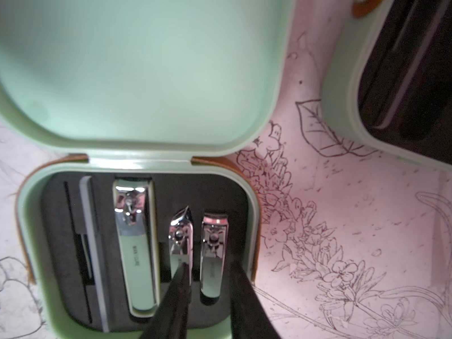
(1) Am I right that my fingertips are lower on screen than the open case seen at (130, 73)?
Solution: Yep
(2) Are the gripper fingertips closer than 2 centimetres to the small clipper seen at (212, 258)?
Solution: Yep
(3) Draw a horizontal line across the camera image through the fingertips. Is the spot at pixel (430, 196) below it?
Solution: Nope
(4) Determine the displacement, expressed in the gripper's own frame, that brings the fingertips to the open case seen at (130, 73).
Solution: Left 3.3 centimetres, up 8.4 centimetres, forward 2.1 centimetres
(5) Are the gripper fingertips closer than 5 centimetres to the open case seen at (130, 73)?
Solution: Nope
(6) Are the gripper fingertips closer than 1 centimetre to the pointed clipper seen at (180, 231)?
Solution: Nope
